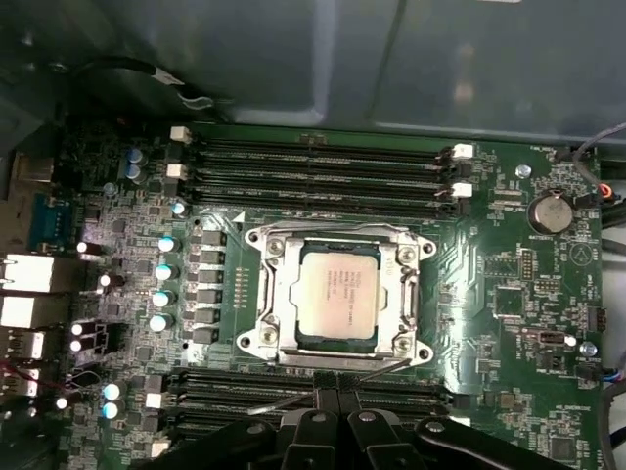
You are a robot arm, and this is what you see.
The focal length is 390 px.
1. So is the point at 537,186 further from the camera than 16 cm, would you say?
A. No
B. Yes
B
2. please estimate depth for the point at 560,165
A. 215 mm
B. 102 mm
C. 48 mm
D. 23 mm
A
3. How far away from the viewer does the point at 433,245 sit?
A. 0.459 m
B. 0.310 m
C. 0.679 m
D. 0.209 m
D
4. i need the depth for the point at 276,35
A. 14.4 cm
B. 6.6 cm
A
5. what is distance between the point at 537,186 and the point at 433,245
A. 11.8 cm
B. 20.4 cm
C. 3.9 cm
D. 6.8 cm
D
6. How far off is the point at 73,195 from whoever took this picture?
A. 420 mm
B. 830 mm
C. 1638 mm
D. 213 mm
D
